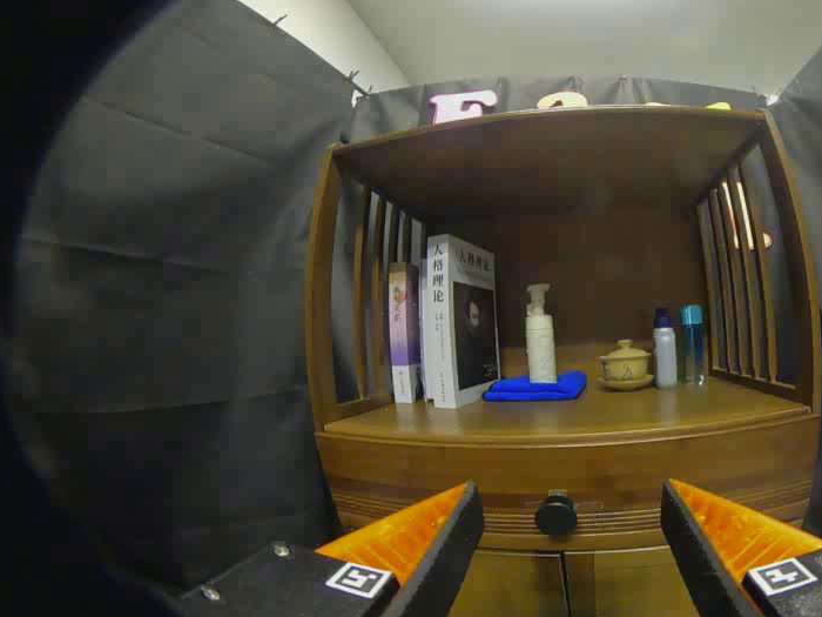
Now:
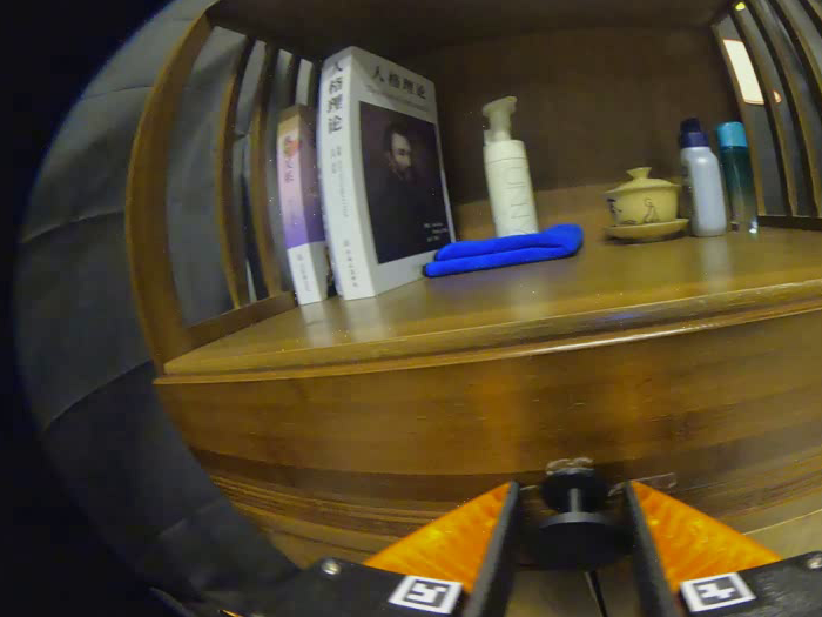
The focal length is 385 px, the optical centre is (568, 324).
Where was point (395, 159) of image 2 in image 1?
[470, 321]
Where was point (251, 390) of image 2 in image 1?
[408, 451]
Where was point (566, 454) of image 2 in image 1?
[558, 487]
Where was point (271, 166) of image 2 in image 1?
[383, 304]
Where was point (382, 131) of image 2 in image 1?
[464, 302]
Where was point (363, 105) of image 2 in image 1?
[455, 284]
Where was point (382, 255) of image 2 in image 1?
[461, 385]
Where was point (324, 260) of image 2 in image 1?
[416, 377]
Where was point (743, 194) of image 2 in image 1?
[694, 358]
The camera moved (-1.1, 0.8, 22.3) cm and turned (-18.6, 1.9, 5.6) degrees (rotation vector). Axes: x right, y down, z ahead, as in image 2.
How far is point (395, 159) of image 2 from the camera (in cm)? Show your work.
Same point in image 1: (470, 321)
Lens distortion: too large to triangulate
Depth by eye ≈ 29.9 cm
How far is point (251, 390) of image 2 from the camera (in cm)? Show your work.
Same point in image 1: (408, 451)
Lens distortion: too large to triangulate
Depth by eye ≈ 13.0 cm
